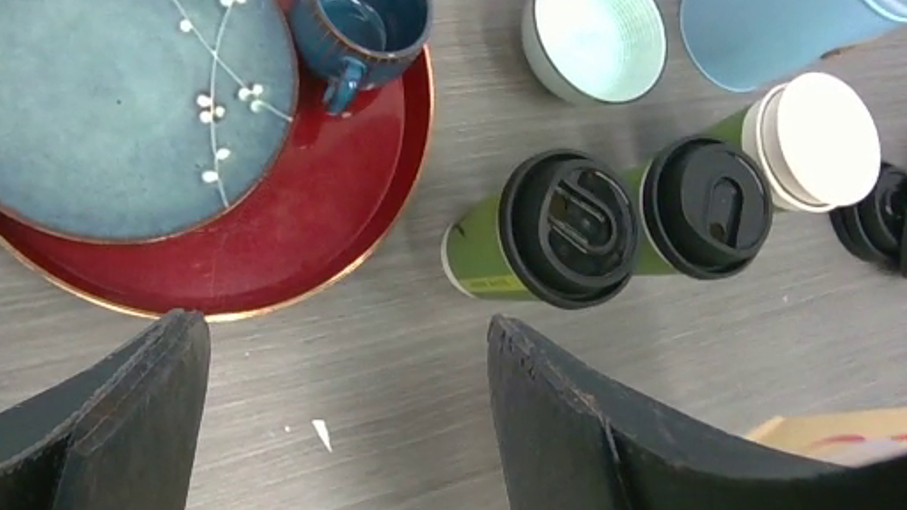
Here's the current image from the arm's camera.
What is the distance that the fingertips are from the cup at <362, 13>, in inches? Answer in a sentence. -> It's 14.1 inches.
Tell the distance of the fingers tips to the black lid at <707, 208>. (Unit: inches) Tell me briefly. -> About 13.0 inches straight-line.
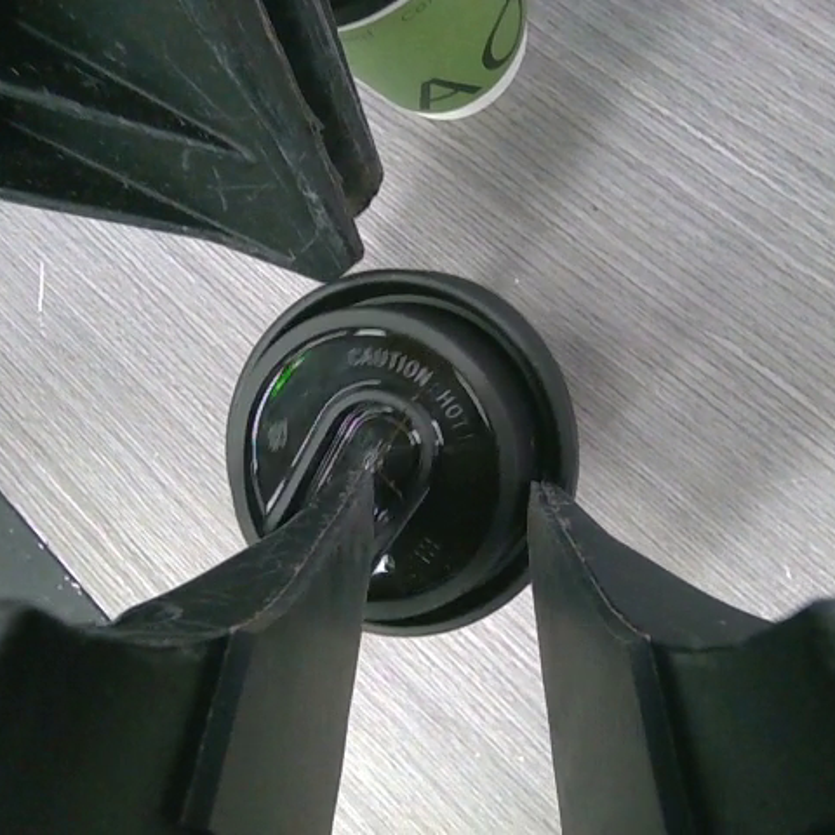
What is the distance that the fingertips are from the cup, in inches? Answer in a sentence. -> It's 5.7 inches.
